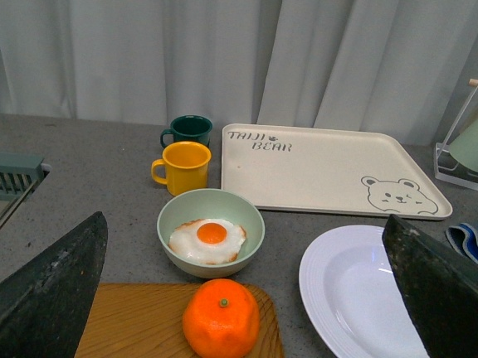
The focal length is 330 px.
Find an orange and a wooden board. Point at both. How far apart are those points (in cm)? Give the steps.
Orange: pixel (221, 316), depth ≈ 29.5 cm
Wooden board: pixel (134, 321), depth ≈ 34.3 cm
Offset across the image ≈ 9.4 cm
Depth offset = 34.3 - 29.5 = 4.8 cm
Total distance = sqrt(offset across the image^2 + depth offset^2) = sqrt(9.4^2 + 4.8^2) = 10.6 cm
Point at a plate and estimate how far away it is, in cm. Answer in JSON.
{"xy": [351, 297], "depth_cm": 39.0}
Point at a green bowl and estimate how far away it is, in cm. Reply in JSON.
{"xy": [207, 202], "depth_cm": 46.5}
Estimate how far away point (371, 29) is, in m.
0.598
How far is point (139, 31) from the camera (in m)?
0.635
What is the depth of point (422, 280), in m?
0.082
